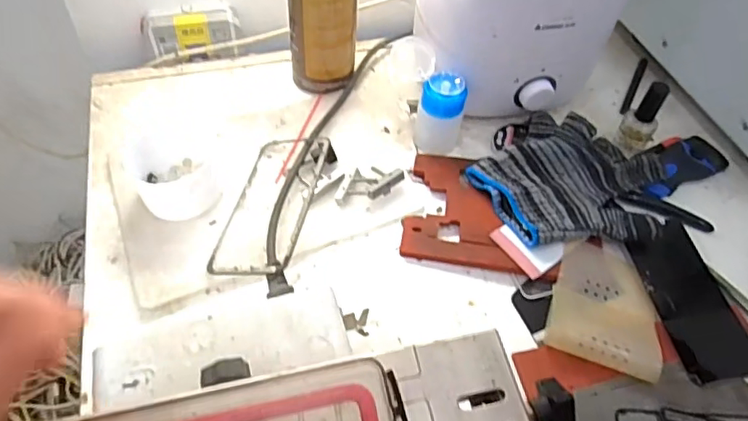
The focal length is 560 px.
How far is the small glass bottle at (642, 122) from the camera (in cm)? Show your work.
Endpoints: (658, 80), (626, 155)
Actual size ≈ 7.9 cm
Size in the image = sqrt((658 - 626)^2 + (155 - 80)^2) = 82 px
Distance from the camera = focal length * actual size / size in the image = 560 * 7.9 / 82 = 54.0 cm
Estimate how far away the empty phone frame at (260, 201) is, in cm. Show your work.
Endpoints: (302, 141), (239, 277)
Actual size ≈ 12.4 cm
Size in the image = sqrt((302 - 239)^2 + (277 - 141)^2) = 150 px
Distance from the camera = focal length * actual size / size in the image = 560 * 12.4 / 150 = 46.3 cm
